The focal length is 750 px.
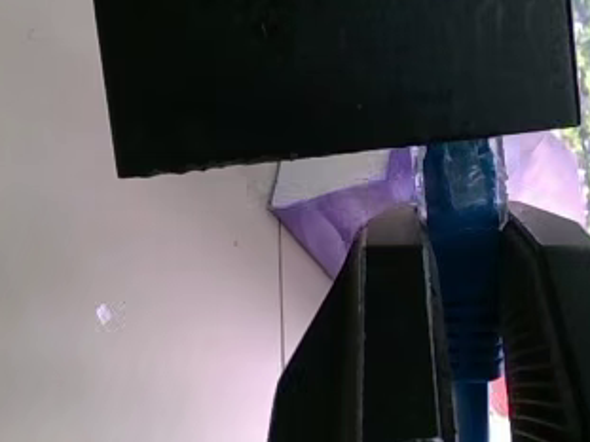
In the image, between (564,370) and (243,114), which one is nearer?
(564,370)

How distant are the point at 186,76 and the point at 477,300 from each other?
0.141ft

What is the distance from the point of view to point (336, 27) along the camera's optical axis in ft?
0.28

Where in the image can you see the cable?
(465, 224)

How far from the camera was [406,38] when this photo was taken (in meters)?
0.08

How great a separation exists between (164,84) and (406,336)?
0.04 m

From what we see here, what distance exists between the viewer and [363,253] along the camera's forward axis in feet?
0.27

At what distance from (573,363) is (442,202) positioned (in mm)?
28

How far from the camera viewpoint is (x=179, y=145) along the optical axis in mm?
86

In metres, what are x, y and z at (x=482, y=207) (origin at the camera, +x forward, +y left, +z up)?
(0.088, -0.022, 0.002)

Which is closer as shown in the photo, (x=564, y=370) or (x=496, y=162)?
(x=564, y=370)

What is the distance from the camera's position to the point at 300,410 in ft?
0.22

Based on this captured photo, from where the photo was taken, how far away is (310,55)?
0.09m

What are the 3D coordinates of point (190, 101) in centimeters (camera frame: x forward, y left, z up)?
(8.6, 1.2, 1.4)

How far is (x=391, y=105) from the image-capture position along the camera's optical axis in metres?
0.09

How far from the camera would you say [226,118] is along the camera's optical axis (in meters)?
0.09
